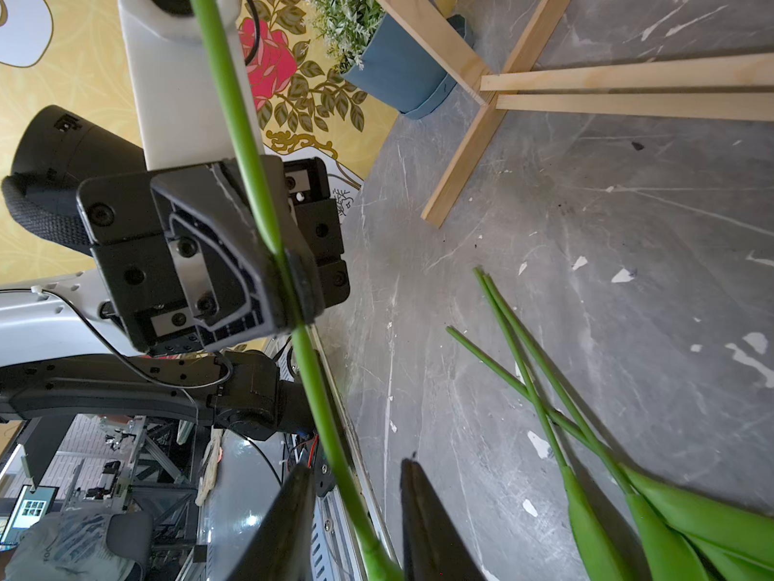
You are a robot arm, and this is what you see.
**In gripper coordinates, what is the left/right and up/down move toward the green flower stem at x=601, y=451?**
5.7 inches right, 2.9 inches down

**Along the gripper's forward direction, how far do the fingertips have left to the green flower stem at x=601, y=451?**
2.7 inches

